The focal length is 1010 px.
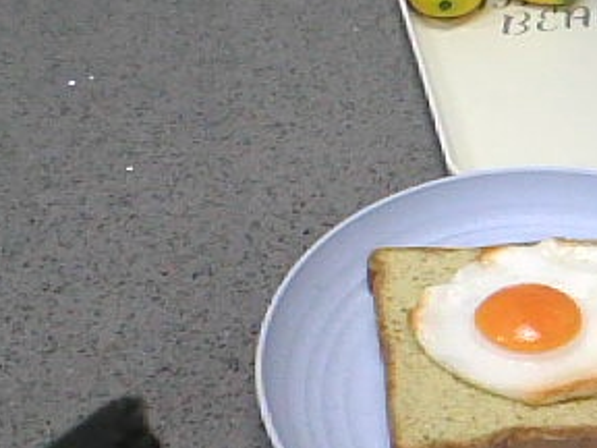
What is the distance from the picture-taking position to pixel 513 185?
1.510 feet

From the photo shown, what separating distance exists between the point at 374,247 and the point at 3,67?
1.027ft

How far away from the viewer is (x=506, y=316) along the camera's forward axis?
0.378 metres

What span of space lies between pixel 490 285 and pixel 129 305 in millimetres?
164

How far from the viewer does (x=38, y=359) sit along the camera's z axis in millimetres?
443

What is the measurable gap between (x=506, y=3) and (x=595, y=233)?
265 mm

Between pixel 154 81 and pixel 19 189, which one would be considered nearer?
pixel 19 189

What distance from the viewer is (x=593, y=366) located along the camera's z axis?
35.9 centimetres

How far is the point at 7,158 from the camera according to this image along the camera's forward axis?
569mm

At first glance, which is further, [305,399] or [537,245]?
[537,245]

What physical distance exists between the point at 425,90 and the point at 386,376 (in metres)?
0.228

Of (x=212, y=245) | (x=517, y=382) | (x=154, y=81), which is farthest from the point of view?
(x=154, y=81)

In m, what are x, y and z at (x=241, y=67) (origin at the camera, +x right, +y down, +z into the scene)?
(-0.034, -0.094, 0.628)

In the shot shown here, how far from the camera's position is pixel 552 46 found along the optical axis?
0.611 meters

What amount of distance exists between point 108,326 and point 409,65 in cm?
25.7

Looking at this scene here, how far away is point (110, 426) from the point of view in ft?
0.327

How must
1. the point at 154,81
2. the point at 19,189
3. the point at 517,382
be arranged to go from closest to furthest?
the point at 517,382 < the point at 19,189 < the point at 154,81

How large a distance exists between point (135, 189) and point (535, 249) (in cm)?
21.8

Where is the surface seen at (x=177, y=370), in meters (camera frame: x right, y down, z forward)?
(-0.049, 0.060, 0.430)

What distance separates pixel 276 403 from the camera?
0.372 m

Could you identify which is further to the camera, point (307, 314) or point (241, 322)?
point (241, 322)

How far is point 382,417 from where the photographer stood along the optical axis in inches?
15.28

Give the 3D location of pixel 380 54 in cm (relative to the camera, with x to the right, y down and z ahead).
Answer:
(5.0, -10.4, 62.7)
